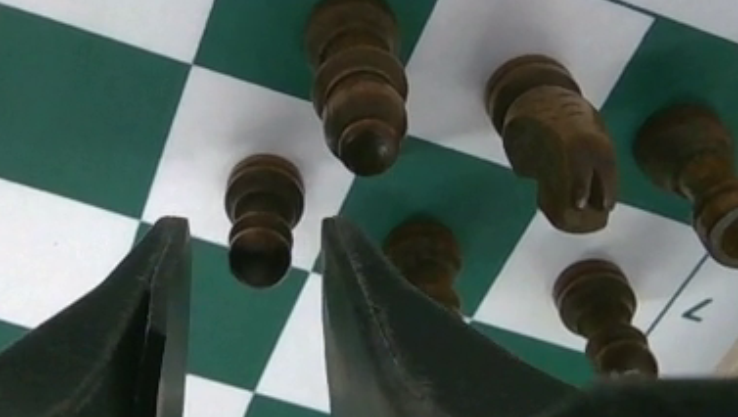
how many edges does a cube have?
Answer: a cube has 12 edges.
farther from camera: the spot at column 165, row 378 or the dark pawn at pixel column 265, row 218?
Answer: The dark pawn at pixel column 265, row 218.
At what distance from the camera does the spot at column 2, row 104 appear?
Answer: 154 millimeters.
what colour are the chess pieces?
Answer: they're dark brown.
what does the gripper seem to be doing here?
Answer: it looks like it's reaching in to pick up or place a chess piece.
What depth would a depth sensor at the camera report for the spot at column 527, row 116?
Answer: 139 millimeters.
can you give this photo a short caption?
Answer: a gripper hovers over wooden chess pieces on a green and white board.
